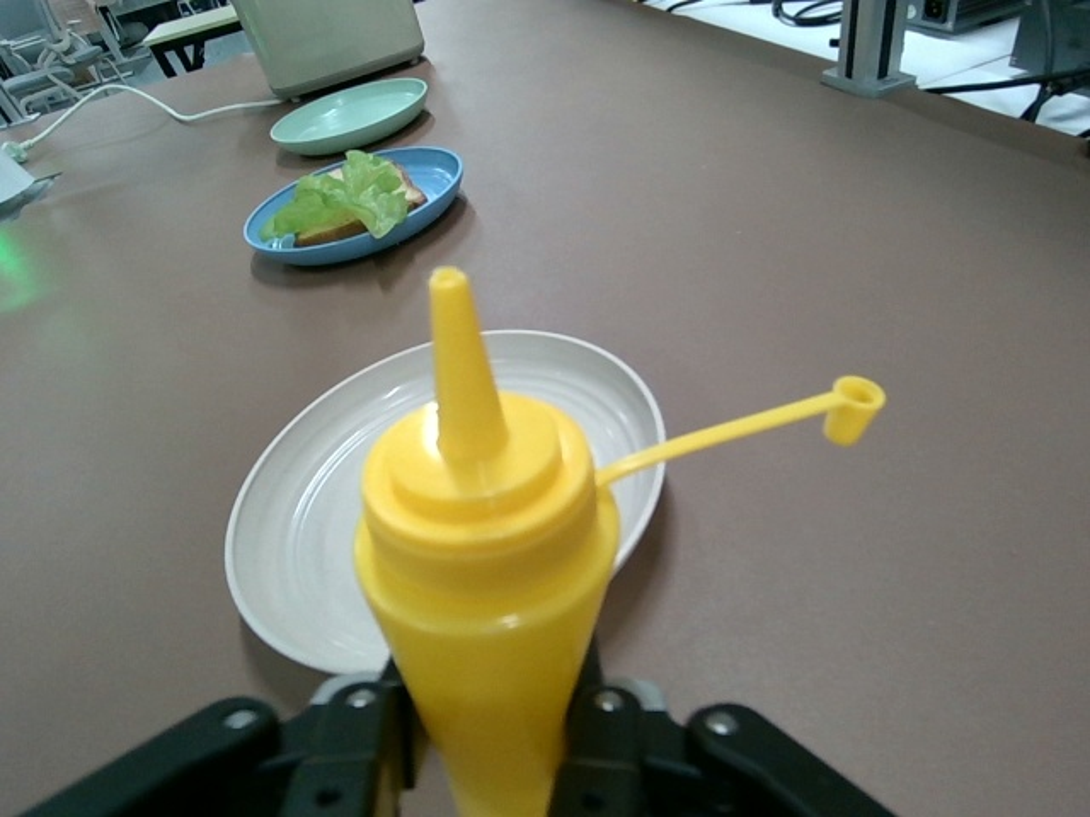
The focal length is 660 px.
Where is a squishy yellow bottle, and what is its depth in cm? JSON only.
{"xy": [486, 535], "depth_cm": 8.6}
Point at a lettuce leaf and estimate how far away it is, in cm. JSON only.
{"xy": [368, 196], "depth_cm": 53.0}
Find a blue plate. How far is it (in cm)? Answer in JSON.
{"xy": [433, 169], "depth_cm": 61.9}
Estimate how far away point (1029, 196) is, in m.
0.401
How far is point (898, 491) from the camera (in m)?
0.265
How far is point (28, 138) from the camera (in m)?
1.239
